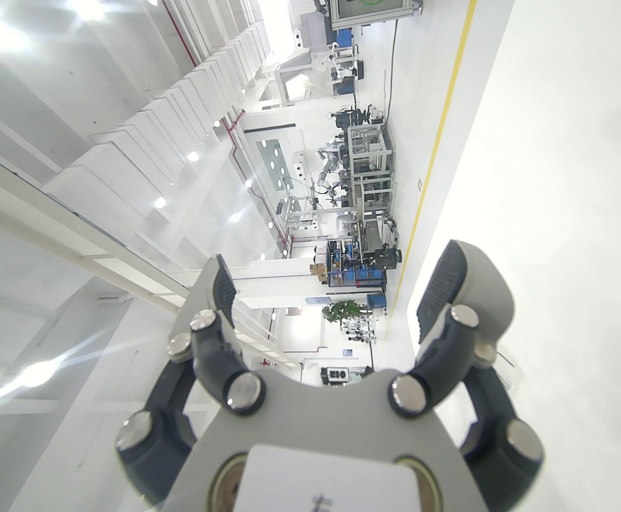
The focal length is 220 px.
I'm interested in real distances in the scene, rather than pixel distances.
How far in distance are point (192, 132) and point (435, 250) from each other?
490.2 cm

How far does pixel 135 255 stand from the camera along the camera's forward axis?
11.605ft

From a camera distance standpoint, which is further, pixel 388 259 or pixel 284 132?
pixel 284 132

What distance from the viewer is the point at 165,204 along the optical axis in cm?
423.0

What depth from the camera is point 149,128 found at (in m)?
3.422

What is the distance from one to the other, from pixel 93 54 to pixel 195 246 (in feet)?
11.541

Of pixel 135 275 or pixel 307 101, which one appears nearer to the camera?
pixel 135 275

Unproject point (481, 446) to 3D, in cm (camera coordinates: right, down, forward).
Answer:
(4.4, 6.0, 6.3)

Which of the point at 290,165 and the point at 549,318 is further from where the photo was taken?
the point at 290,165

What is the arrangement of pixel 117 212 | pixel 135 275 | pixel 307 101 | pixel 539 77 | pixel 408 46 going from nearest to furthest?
pixel 539 77 → pixel 408 46 → pixel 117 212 → pixel 135 275 → pixel 307 101

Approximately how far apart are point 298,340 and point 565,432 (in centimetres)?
772.4

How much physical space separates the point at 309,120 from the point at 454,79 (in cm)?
493.4

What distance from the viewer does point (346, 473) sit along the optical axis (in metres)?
0.045

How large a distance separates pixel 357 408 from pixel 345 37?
23.220 feet

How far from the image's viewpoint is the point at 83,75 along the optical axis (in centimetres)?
318.1

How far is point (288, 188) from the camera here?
662.6 centimetres

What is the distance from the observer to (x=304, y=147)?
6258 mm

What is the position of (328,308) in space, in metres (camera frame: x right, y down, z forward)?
(-0.017, 2.051, 6.419)

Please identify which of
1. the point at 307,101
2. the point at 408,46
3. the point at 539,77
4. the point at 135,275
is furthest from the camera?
the point at 307,101

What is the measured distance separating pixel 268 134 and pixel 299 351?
22.523 ft

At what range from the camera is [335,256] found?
5.533 metres

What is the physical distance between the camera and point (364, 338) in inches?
254.04

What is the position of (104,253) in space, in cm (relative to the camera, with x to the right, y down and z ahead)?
(-336.3, 21.3, 323.0)
